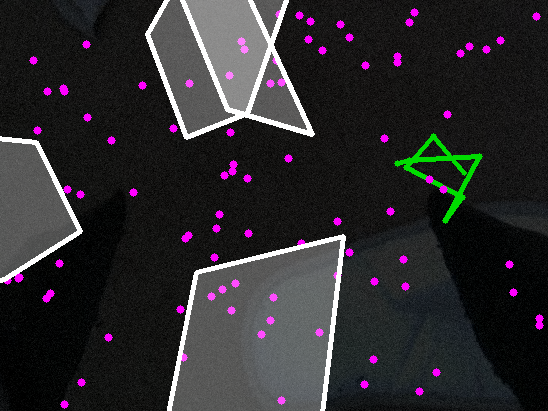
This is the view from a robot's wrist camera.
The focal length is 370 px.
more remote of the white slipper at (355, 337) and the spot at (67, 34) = the spot at (67, 34)
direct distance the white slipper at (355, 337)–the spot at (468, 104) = 16 cm
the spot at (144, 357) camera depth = 29 cm
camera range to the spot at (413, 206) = 29 cm
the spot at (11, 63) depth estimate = 34 cm
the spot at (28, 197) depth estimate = 32 cm
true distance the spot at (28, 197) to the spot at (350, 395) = 30 cm
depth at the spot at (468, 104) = 30 cm
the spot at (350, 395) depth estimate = 27 cm
